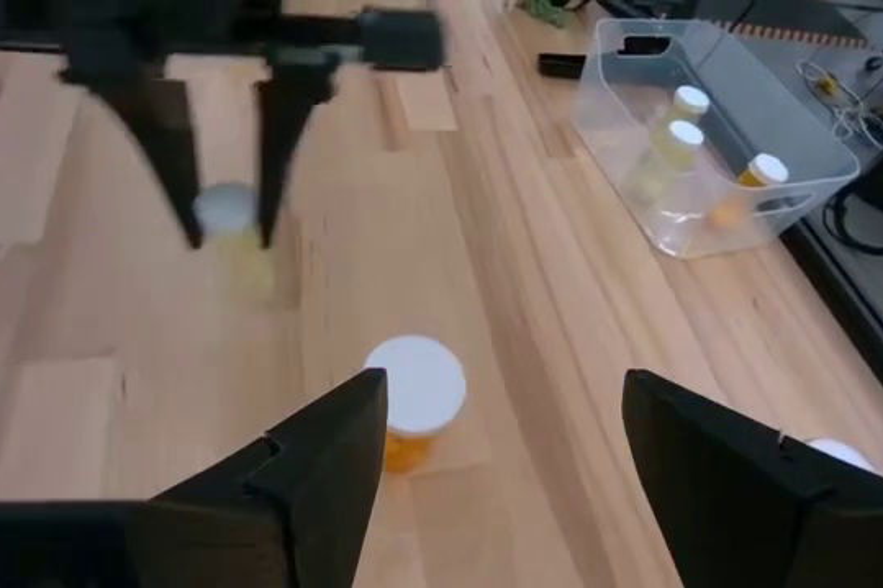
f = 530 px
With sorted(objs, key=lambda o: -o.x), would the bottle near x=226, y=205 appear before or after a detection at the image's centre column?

after

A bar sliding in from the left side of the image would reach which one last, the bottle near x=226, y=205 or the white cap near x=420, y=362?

the white cap

